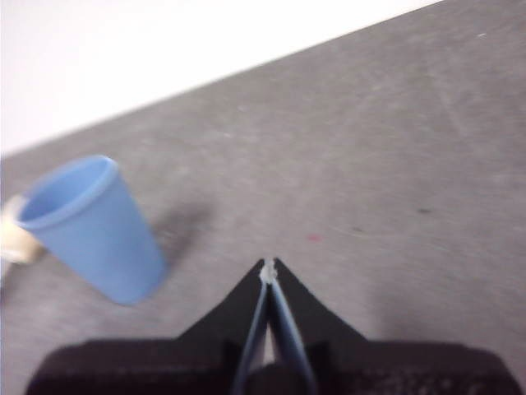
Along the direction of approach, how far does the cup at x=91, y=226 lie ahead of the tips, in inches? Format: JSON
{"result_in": 4.9}
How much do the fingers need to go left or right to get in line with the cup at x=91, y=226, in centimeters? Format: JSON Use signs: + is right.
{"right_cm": -12.6}
